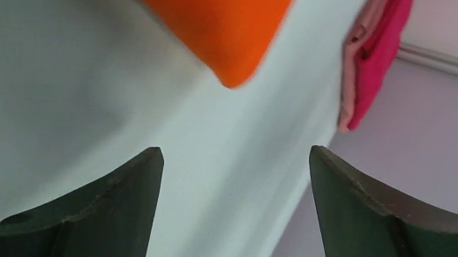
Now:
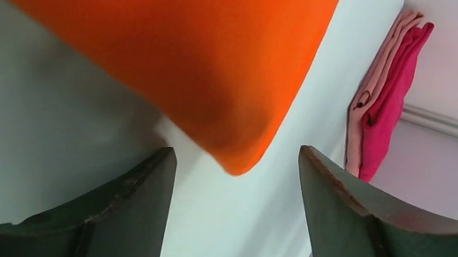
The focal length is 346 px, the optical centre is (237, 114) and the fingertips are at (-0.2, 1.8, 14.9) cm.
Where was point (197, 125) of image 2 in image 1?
[193, 34]
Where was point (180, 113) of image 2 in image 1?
[175, 20]
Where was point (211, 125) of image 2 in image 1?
[206, 35]
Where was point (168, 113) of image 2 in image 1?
[163, 17]
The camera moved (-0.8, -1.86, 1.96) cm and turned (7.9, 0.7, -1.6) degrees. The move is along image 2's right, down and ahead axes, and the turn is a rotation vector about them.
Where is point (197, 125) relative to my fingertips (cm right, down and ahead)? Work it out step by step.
Match in image 1: (193, 34)
Lens distortion: small
Corrected for the turn = (193, 34) rotated by (-7.9, -0.7, 1.6) degrees = (191, 82)
Disparity in y = 82 − 125 = -43 px
Pixels from centre = 82 − 114 = -32 px
Depth = (focal length × move down − pixels from centre × move ahead) / disparity = (346 × (-1.86) − (-32) × 1.96) / (-43) = (-643.56 − (-62.72)) / (-43) = -580.84 / (-43) = 13.5 cm
Right of the camera = (x − centre x) × depth / focal length = (197 − 237) × 13.5 / 346 = -1.6 cm
Down from the camera = (y − centre y) × depth / focal length = (125 − 114) × 13.5 / 346 = 0.4 cm
From the fingertips = (right, down, depth) − fingertips = (-1.6, 0.4, 13.5) − (-0.2, 1.8, 14.9) = (-1.4, -1.4, -1.4) cm
If I closed now, would that point be between the fingertips? no
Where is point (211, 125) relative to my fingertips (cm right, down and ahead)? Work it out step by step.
Match in image 1: (206, 35)
Lens distortion: small
Corrected for the turn = (206, 35) rotated by (-7.9, -0.7, 1.6) degrees = (204, 83)
Disparity in y = 83 − 125 = -42 px
Pixels from centre = 83 − 114 = -31 px
Depth = (focal length × move down − pixels from centre × move ahead) / disparity = (346 × (-1.86) − (-31) × 1.96) / (-42) = (-643.56 − (-60.76)) / (-42) = -582.8 / (-42) = 13.9 cm
Right of the camera = (x − centre x) × depth / focal length = (211 − 237) × 13.9 / 346 = -1.0 cm
Down from the camera = (y − centre y) × depth / focal length = (125 − 114) × 13.9 / 346 = 0.4 cm
From the fingertips = (right, down, depth) − fingertips = (-1.0, 0.4, 13.9) − (-0.2, 1.8, 14.9) = (-0.8, -1.4, -1.0) cm
If I closed now, would that point be between the fingertips? maybe
